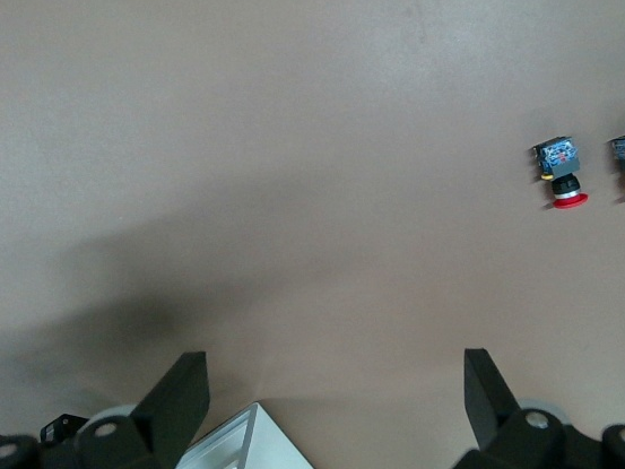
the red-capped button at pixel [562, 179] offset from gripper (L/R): 9.4 inches to the right
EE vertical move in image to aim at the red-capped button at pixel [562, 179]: up
